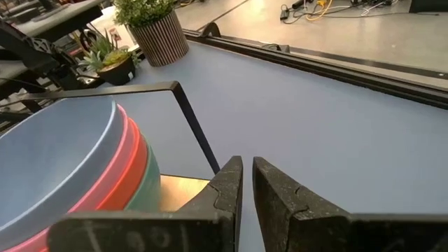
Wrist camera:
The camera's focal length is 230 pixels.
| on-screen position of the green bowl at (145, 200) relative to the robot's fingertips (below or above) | below |
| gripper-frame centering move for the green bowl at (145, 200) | left 0.081 m, then down 0.071 m |
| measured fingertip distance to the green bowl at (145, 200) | 0.125 m |
